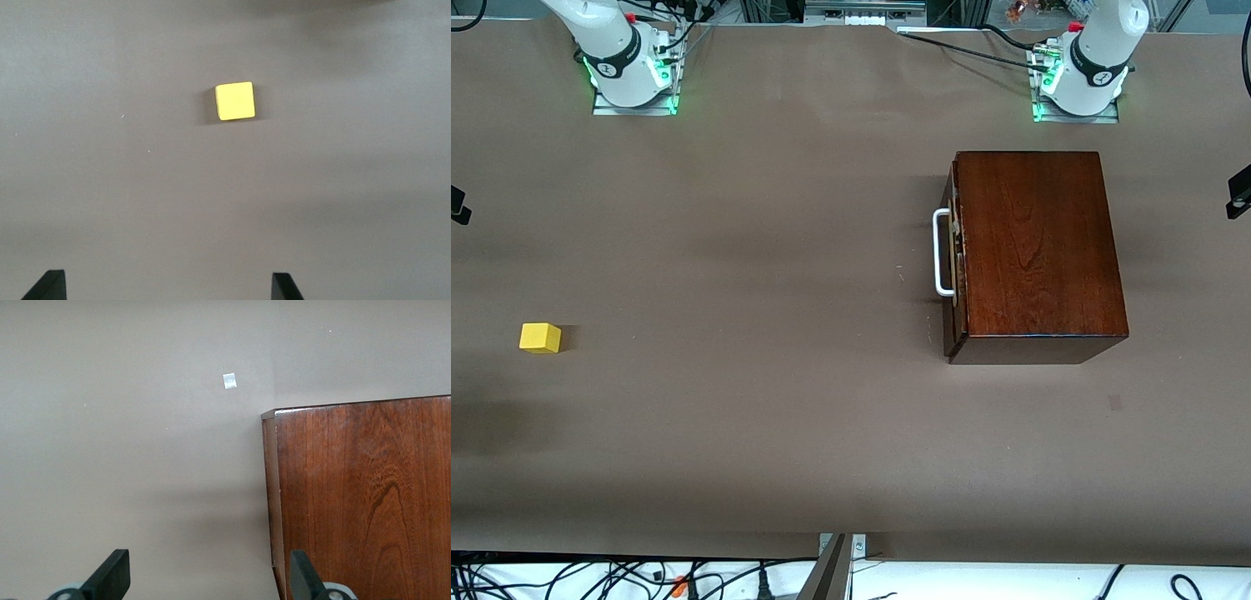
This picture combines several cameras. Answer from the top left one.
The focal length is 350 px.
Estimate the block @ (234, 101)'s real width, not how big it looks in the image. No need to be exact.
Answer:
5 centimetres
